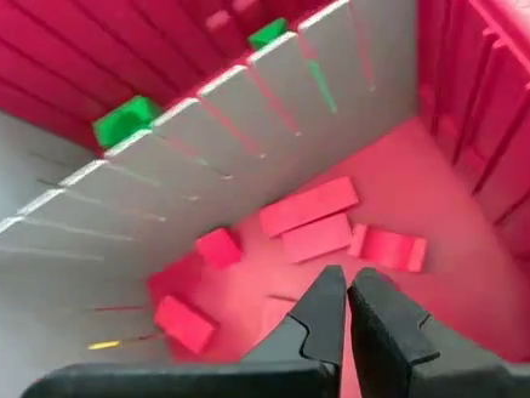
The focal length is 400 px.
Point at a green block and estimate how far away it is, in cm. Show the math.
Position in the image: (132, 117)
Edges: (98, 138), (156, 103)
Size in the image = √((156 − 98)² + (138 − 103)²) = 68 px
True size ≈ 6.6 cm
Distance = focal length × true size ÷ size in the image = 400 × 6.6 ÷ 68 = 38.8 cm
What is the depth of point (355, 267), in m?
0.357
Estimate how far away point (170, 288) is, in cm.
39.8
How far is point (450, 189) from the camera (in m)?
0.356
